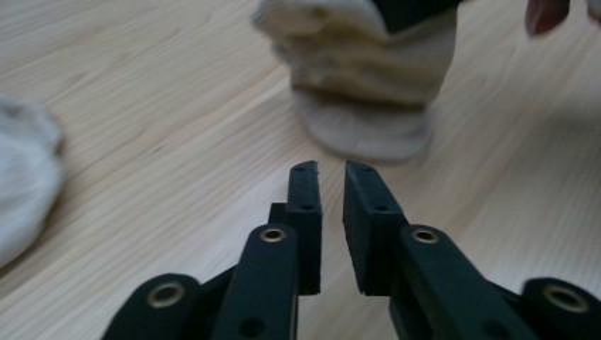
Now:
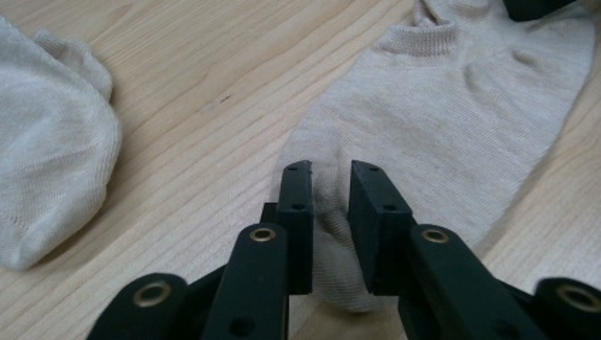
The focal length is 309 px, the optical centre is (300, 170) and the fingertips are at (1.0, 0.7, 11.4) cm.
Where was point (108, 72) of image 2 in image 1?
[57, 129]
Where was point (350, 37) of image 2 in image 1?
[263, 101]
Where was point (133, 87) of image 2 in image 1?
[80, 140]
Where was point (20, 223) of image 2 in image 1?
out of view
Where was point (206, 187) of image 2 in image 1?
[131, 221]
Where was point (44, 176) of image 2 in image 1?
out of view
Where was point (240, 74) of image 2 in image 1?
[172, 130]
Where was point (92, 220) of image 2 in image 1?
[22, 255]
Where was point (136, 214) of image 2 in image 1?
[67, 246]
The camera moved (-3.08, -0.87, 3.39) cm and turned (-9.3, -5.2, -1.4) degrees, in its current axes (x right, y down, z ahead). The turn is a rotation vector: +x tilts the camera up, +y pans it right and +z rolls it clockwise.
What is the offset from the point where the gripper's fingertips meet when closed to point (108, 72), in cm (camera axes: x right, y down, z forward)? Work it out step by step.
Same point in image 1: (57, 129)
Lens distortion: small, but the shift is too small to rely on once the turn is undone
Estimated depth: about 15.7 cm
Right of the camera = (x - centre x) * depth / focal length = (108 - 300) * 15.7 / 309 = -9.8 cm
Down from the camera = (y - centre y) * depth / focal length = (72 - 170) * 15.7 / 309 = -5.0 cm
Offset = (right, down, depth) - fingertips = (-9.8, -5.0, 15.7) - (1.0, 0.7, 11.4) = (-10.8, -5.7, 4.3) cm
Is that point where the fingertips would close? no
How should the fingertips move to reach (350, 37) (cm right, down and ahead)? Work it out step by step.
Same point in image 1: (263, 101)
Lens distortion: small
With the camera's turn undone = (263, 101) rotated by (9.3, 5.2, 1.4) degrees = (293, 46)
Disparity in x = 293 - 350 = -57 px
Pixels from centre = 293 - 300 = -7 px
Depth = (focal length * move right - pixels from centre * move ahead) / disparity = (309 * (-3.08) - (-7) * 3.39) / (-57) = (-951.72 - (-23.73)) / (-57) = -927.99 / (-57) = 16.3 cm
Right of the camera = (x - centre x) * depth / focal length = (350 - 300) * 16.3 / 309 = 2.6 cm
Down from the camera = (y - centre y) * depth / focal length = (37 - 170) * 16.3 / 309 = -7.0 cm
Offset = (right, down, depth) - fingertips = (2.6, -7.0, 16.3) - (1.0, 0.7, 11.4) = (1.6, -7.7, 4.9) cm
Is that point where the fingertips would close? no
